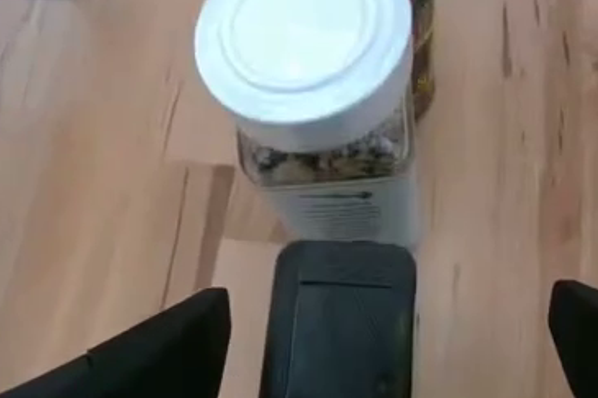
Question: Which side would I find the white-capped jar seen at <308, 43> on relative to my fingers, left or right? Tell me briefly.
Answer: Confirmed: left.

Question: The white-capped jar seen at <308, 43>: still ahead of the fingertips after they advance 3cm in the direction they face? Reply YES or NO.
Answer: NO.

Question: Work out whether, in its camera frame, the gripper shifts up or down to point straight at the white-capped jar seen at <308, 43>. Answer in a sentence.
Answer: Move up in the image.

